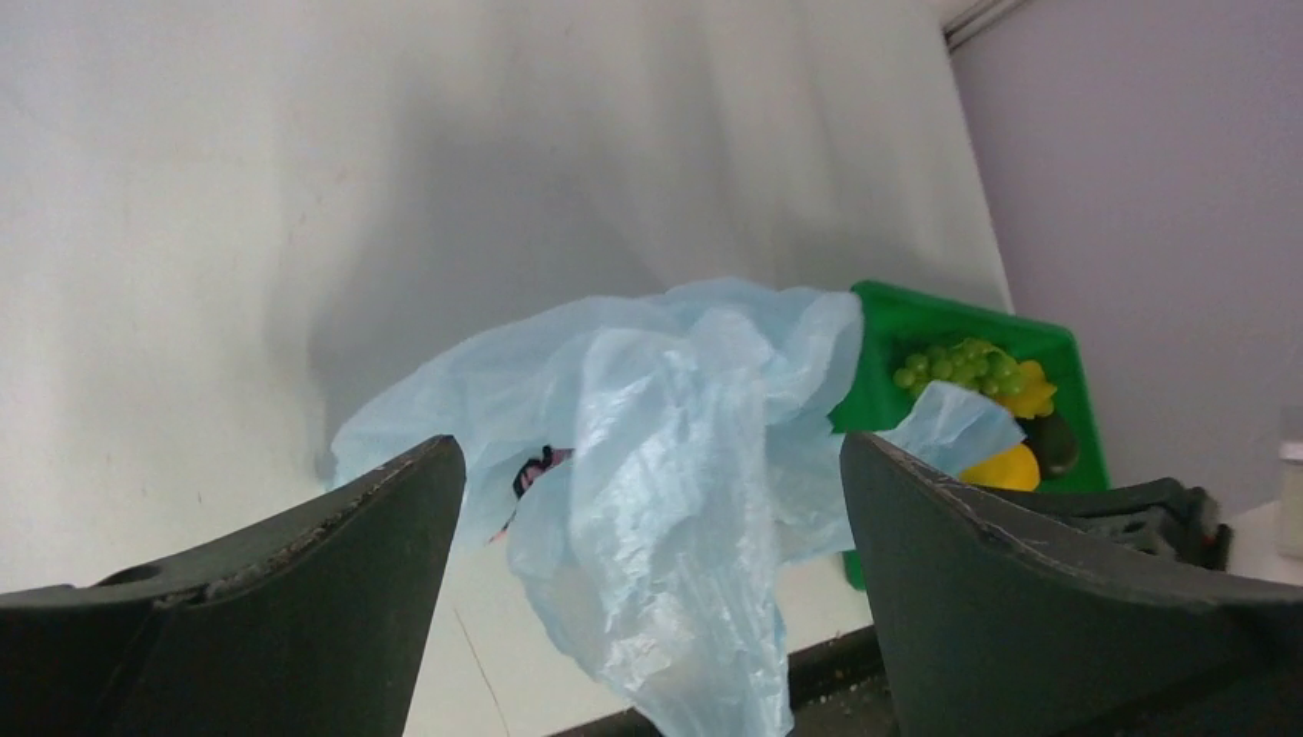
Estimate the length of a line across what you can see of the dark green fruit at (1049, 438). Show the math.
Actual size: about 5.8 cm
Opposite edges: (1039, 418), (1067, 473)
Size in the image = sqrt((1067 - 1039)^2 + (473 - 418)^2) = 62 px
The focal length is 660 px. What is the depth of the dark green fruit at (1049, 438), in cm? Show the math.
Distance from the camera = focal length * actual size / size in the image = 660 * 5.8 / 62 = 61.7 cm
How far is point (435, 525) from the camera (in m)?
0.133
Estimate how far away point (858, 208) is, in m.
0.638
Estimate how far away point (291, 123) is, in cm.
34.7
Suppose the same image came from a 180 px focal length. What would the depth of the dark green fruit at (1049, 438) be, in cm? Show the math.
Distance from the camera = focal length * actual size / size in the image = 180 * 5.8 / 62 = 16.8 cm
